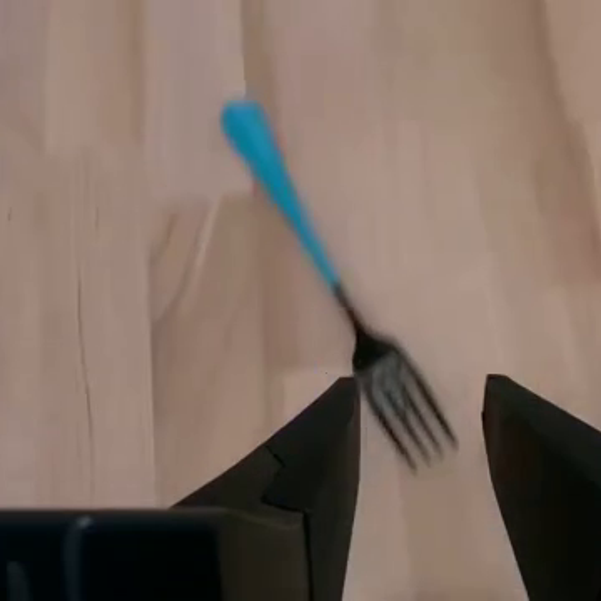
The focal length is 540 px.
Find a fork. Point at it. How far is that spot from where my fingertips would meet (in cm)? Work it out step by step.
Where the fingertips would meet: pixel (430, 396), depth ≈ 10.9 cm
Fork: pixel (393, 386), depth ≈ 20.5 cm
Forward = object depth − fingertip depth = 20.5 − 10.9 = 9.6 cm
Right of the fingertips ≈ -0.5 cm
Down from the fingertips ≈ 1.3 cm
Straight-line distance = √(forward² + right² + down²) = √(9.6² + (-0.5)² + 1.3²) = 9.7 cm
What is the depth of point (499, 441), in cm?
9.6
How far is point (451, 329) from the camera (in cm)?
21.3
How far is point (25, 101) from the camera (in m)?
0.243
